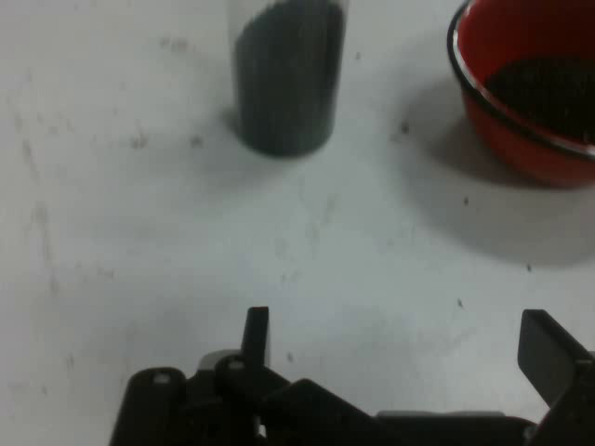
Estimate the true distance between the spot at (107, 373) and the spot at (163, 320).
3.4 centimeters

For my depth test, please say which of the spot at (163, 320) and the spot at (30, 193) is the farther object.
the spot at (30, 193)

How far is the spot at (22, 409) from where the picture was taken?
24.7 centimeters

